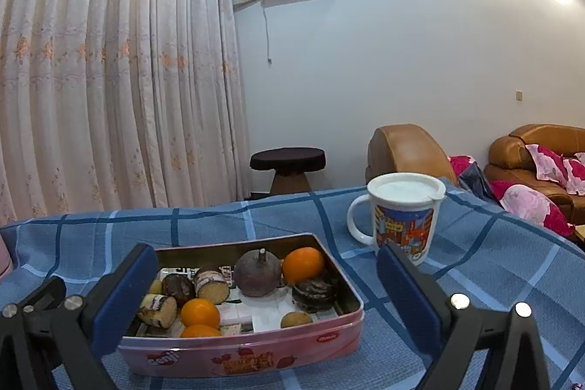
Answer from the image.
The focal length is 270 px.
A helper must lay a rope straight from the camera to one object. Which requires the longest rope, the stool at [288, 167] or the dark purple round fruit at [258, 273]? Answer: the stool
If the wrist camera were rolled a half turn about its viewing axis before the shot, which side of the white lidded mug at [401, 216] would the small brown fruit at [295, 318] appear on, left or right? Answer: right
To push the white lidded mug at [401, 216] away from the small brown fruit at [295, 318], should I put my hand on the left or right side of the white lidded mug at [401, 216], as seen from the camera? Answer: left
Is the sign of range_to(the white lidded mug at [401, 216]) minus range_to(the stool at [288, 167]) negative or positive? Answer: negative
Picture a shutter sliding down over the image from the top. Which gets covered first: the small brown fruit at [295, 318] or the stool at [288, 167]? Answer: the stool
